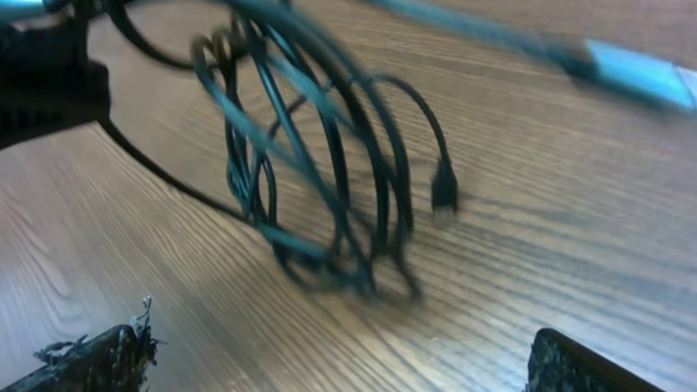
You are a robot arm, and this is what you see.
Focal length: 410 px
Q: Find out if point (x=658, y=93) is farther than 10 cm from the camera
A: Yes.
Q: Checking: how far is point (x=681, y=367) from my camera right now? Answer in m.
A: Close to 0.194 m.
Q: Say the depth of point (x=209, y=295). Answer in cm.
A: Looks like 34.1 cm.
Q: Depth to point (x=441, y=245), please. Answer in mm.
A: Point (x=441, y=245) sits about 275 mm away.
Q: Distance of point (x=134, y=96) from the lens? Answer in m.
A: The depth is 0.586 m.
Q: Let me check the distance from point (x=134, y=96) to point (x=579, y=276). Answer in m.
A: It's about 0.594 m.
